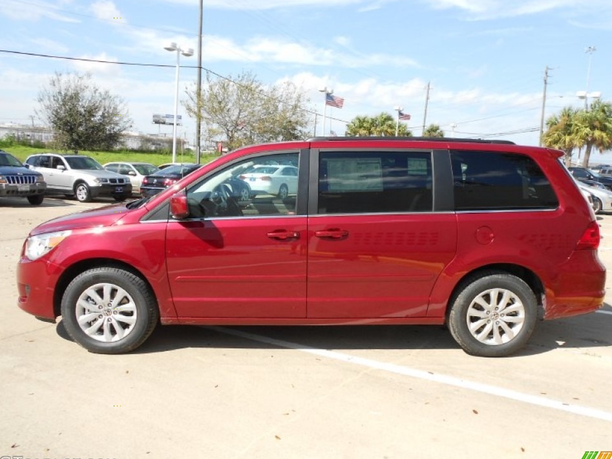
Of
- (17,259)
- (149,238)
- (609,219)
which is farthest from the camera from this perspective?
(609,219)

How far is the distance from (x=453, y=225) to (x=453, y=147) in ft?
2.26

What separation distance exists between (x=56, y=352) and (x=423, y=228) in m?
3.26

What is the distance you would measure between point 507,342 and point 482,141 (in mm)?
1750

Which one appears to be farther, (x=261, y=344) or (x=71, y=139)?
(x=71, y=139)

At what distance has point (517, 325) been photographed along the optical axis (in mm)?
4546

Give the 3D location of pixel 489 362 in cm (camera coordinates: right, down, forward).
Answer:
(155, 113, 452)

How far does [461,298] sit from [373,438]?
1666 millimetres

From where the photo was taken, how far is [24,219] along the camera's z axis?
13.4m

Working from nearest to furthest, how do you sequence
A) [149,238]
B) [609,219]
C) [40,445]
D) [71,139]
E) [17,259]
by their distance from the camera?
[40,445]
[149,238]
[17,259]
[609,219]
[71,139]

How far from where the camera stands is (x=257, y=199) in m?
4.46

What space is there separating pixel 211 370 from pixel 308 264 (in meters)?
1.14

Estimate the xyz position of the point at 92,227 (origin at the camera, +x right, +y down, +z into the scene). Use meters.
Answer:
(-1.76, -0.01, 4.47)

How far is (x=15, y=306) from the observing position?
19.3 ft

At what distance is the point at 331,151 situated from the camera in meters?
4.49

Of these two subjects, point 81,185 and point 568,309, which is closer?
point 568,309

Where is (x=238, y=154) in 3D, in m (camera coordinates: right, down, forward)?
(-0.57, -0.63, 4.54)

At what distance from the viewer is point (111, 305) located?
452 cm

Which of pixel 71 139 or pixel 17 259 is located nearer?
pixel 17 259

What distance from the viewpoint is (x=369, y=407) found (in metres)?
3.68

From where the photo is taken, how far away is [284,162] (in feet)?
14.8

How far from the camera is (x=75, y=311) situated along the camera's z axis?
178 inches

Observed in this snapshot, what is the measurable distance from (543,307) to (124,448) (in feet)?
11.6
